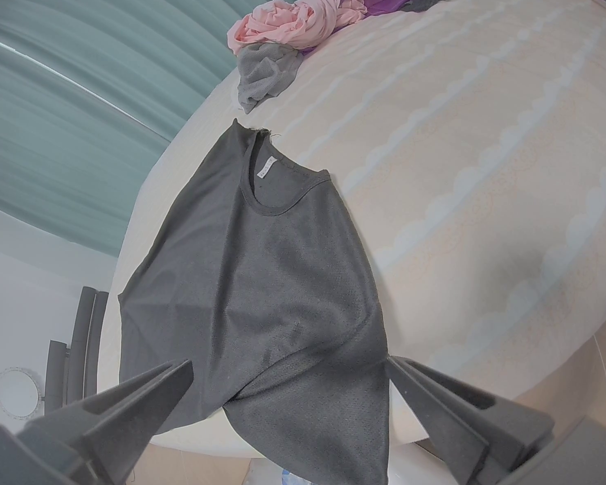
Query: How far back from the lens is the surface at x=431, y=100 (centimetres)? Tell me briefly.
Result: Its depth is about 16.4 centimeters.
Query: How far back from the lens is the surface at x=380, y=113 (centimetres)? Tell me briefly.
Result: Its depth is about 19.5 centimeters.
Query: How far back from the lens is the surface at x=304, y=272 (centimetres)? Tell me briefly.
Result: Its depth is about 17.1 centimeters.
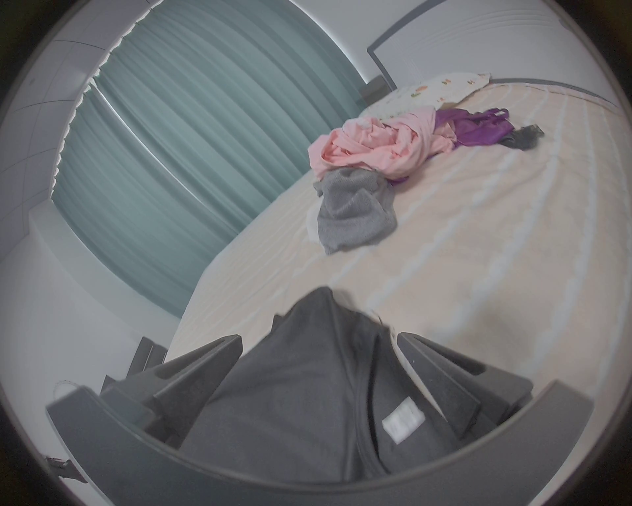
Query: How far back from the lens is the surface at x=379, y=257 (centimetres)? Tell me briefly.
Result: Its depth is about 22.4 centimeters.
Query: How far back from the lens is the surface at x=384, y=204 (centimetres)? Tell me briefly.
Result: Its depth is about 26.3 centimeters.
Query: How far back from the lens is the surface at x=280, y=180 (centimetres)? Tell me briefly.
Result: Its depth is about 129.9 centimeters.
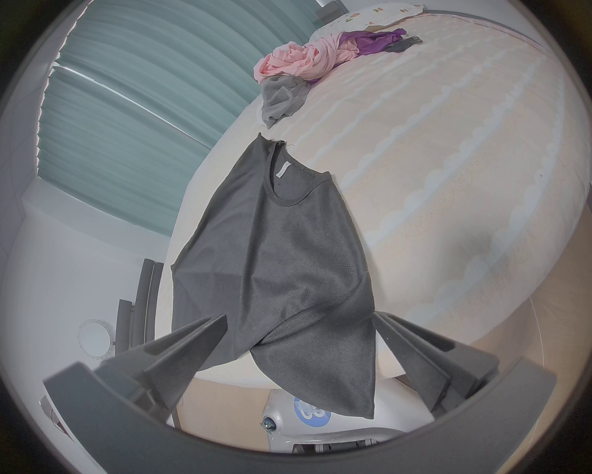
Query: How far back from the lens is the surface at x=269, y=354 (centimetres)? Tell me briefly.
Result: Its depth is about 14.7 centimeters.
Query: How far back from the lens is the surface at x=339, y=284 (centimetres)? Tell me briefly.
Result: Its depth is about 13.4 centimeters.
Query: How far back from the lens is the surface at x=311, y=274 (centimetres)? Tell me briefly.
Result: Its depth is about 15.7 centimeters.
